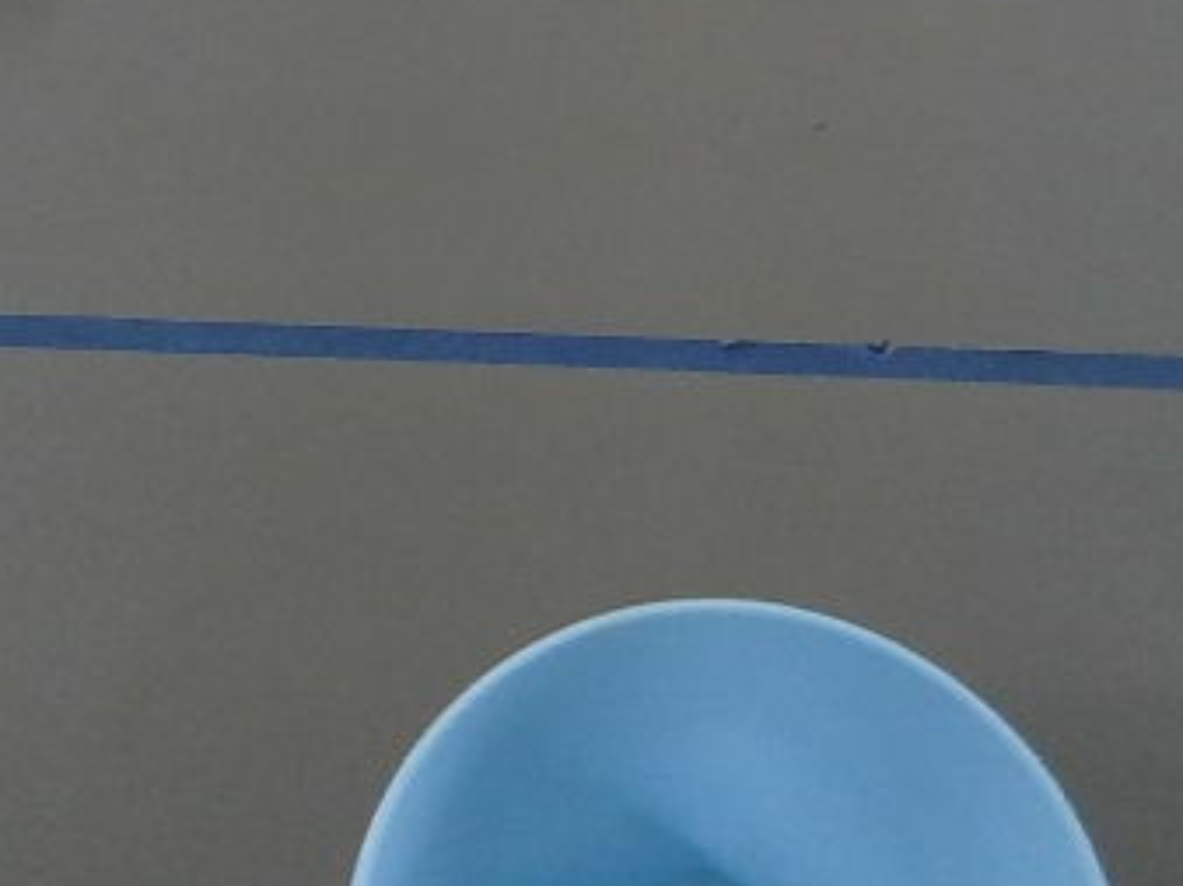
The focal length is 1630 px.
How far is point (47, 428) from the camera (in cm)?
32.8
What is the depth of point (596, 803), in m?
0.201
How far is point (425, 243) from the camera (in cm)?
37.0
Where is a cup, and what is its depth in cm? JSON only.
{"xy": [771, 751], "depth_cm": 20.0}
